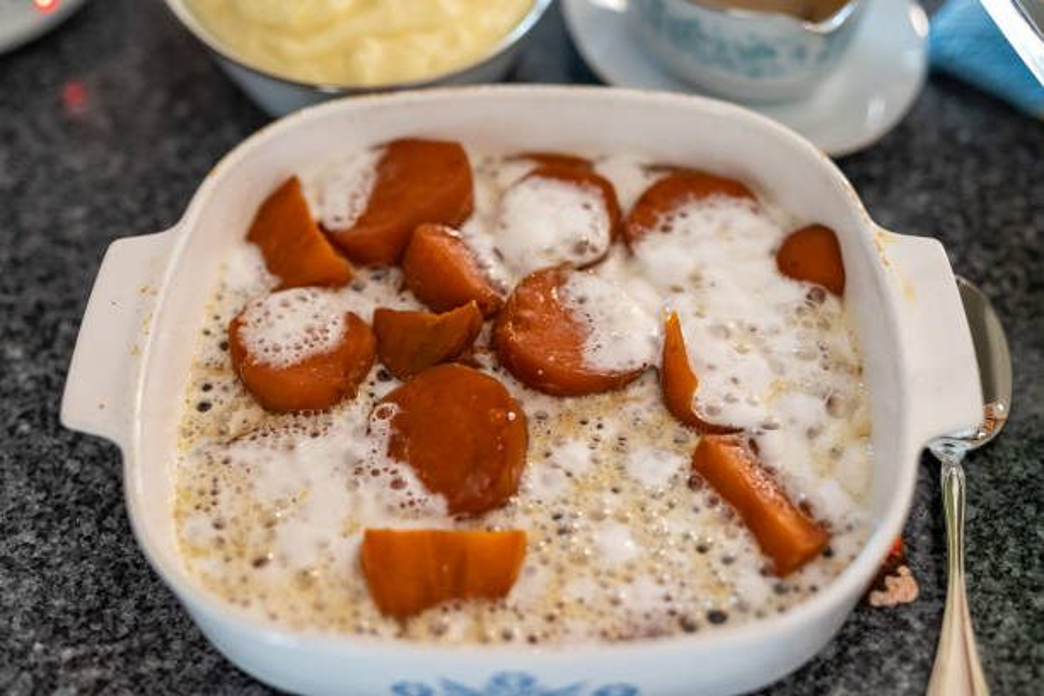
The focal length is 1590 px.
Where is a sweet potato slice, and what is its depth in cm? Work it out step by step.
Position in the image: (439, 567)
Edges: (364, 574), (524, 556)
Apparent span = √((524 - 364)² + (574 - 556)²) = 161 px
Actual span ≈ 4.4 cm
Distance = focal length · actual span / apparent span = 1590 · 4.4 / 161 = 43.5 cm
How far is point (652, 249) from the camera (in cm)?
51.7
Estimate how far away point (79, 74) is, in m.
0.646
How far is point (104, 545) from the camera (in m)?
0.492
